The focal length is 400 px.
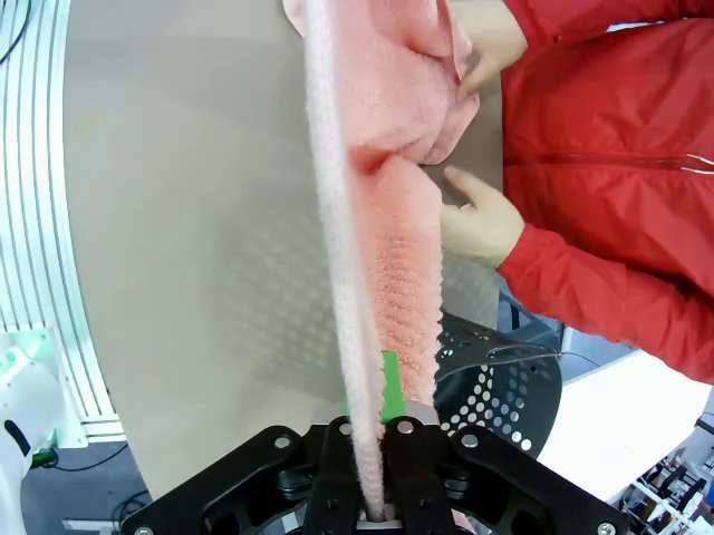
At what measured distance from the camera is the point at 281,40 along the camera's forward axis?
0.433 metres

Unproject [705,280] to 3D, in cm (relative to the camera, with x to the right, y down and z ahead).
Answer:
(35.4, 0.5, 30.1)

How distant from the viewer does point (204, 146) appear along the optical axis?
0.439 metres

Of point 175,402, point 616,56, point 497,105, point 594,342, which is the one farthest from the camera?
point 594,342

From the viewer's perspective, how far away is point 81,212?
0.406 metres

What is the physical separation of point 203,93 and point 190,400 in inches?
15.84

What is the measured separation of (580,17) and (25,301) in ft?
2.935

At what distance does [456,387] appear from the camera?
629mm

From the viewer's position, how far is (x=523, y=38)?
37.3 centimetres

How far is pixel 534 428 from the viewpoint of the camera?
48.8 cm

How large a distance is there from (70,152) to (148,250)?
162 millimetres

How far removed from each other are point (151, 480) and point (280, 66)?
624mm

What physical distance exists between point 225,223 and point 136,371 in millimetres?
235

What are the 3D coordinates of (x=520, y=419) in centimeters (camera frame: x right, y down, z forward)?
(22.9, 20.4, 51.4)

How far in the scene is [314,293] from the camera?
1.727ft

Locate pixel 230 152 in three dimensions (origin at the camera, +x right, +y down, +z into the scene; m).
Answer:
(-0.152, -0.147, 0.450)

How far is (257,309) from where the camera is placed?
508 millimetres

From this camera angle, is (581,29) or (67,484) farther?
(67,484)

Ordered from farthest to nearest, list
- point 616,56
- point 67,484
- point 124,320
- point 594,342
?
point 594,342 > point 67,484 > point 124,320 > point 616,56

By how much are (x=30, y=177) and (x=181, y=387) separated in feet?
1.380

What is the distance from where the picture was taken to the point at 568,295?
41.0 cm

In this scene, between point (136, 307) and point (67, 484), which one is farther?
point (67, 484)

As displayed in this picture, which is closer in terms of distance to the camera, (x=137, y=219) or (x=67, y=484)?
(x=137, y=219)
